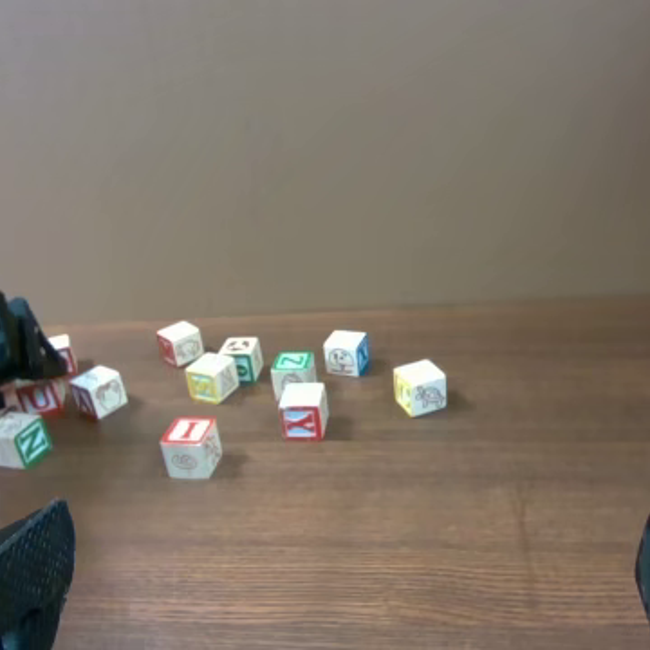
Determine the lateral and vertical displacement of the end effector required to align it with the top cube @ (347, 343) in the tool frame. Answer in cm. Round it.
left: 1 centimeter, then down: 15 centimeters
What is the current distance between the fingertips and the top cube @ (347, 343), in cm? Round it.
41 centimeters
